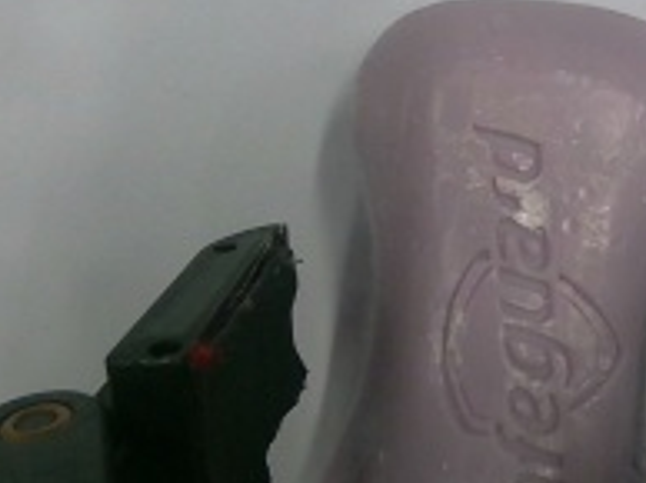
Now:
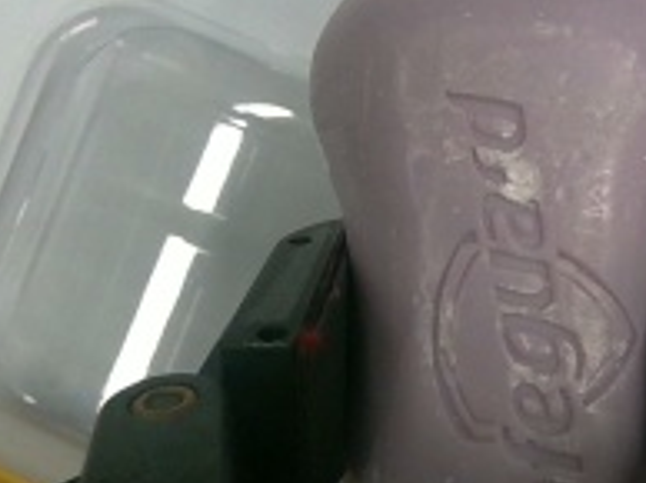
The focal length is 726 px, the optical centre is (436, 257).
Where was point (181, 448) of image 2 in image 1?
on the gripper
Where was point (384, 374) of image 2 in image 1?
on the gripper
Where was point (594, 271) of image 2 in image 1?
moved
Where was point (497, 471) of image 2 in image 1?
moved
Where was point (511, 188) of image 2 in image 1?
moved
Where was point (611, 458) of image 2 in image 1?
moved
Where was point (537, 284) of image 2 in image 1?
moved
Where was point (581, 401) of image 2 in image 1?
moved
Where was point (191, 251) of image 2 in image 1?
out of view
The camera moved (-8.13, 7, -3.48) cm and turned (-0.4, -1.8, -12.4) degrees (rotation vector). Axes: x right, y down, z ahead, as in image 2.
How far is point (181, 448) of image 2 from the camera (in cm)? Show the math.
Match in image 1: it moves with the camera, so can't triangulate
Estimated depth ≈ 6.1 cm
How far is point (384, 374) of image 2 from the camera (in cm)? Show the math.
Match in image 1: it moves with the camera, so can't triangulate
Estimated depth ≈ 7.2 cm
